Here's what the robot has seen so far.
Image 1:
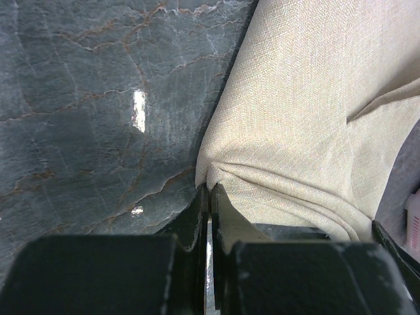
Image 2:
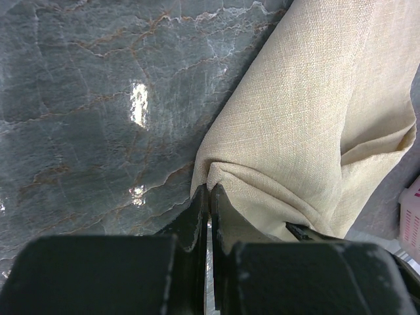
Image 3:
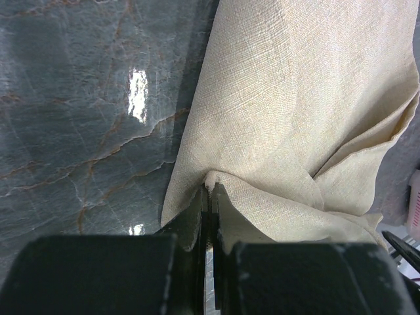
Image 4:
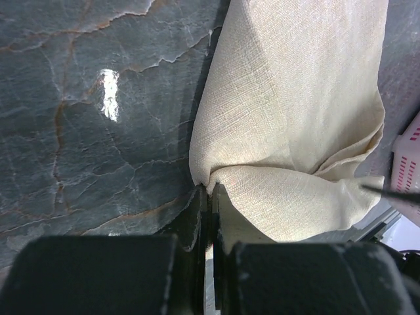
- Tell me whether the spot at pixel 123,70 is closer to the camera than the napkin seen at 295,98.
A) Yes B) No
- A
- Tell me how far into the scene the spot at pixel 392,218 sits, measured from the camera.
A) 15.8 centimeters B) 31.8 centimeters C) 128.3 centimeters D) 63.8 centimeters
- D
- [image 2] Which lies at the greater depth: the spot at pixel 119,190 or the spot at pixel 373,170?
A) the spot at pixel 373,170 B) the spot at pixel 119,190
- A
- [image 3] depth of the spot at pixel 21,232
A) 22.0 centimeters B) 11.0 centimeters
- B
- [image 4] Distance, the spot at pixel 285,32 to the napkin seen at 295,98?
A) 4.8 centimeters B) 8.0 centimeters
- A
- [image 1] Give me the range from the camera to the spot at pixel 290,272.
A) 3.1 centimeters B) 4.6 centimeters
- A
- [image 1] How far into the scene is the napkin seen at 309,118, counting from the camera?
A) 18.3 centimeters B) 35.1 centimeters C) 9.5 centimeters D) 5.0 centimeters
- A
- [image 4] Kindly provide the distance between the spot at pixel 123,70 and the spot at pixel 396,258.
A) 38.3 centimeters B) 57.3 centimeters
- B
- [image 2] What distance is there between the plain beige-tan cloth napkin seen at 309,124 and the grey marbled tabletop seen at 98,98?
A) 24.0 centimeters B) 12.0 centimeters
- B
